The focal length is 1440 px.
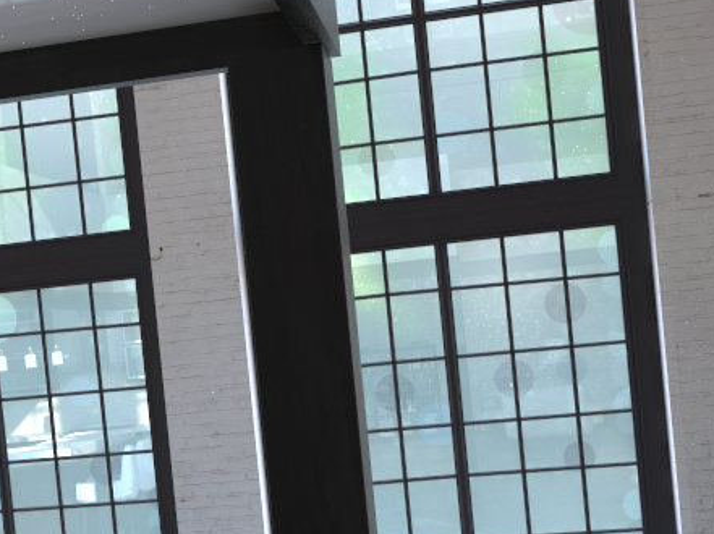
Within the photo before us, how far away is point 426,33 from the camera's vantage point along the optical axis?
9198mm

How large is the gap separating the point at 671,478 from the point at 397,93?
2.90 m

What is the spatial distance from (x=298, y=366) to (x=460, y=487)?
684 centimetres

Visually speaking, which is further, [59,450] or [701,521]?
[59,450]

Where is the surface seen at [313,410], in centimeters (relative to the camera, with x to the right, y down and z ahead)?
(-7, 24, 237)

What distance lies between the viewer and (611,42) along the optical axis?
904 cm

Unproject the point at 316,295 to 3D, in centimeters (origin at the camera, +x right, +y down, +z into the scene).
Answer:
(-7, 5, 237)

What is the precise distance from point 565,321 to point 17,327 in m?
3.54

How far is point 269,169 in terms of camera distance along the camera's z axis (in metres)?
2.39

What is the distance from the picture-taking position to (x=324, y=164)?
93.7 inches

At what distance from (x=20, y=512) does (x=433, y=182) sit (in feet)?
11.4

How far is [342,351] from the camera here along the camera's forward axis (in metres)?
2.37

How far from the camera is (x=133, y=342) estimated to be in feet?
30.5

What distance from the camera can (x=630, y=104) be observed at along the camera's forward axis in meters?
9.02

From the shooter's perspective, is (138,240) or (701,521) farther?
(138,240)

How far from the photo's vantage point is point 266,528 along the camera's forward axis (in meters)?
8.94

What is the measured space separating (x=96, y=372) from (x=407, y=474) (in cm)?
213

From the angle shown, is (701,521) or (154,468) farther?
(154,468)

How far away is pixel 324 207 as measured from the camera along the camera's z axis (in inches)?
93.6

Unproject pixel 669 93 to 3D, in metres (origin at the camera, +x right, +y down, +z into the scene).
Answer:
(1.79, -1.00, 8.75)

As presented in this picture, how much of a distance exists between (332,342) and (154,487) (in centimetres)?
713
